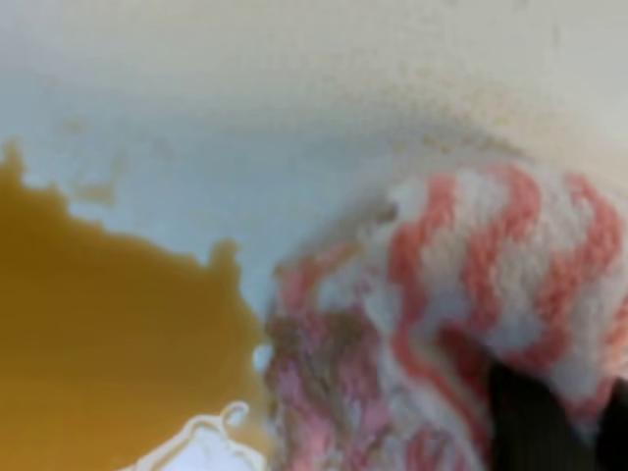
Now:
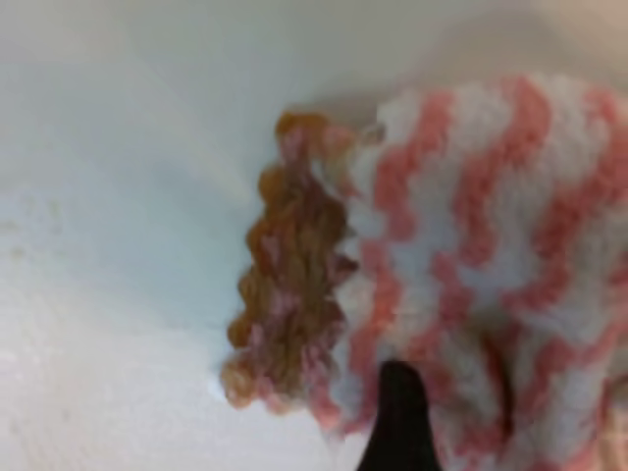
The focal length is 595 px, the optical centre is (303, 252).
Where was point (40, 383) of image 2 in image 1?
out of view
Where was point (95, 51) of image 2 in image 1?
out of view
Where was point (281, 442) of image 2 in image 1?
out of view
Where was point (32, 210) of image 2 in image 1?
out of view
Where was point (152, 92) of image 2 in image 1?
out of view
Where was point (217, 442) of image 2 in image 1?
out of view
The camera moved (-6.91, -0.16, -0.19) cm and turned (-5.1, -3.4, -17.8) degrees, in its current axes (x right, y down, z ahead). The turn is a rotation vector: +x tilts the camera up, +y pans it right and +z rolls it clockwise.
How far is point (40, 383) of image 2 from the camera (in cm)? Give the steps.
In image 1: out of view, so can't triangulate
Depth ≈ 13.8 cm
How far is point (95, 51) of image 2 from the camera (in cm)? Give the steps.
In image 1: out of view, so can't triangulate
Depth ≈ 10.8 cm
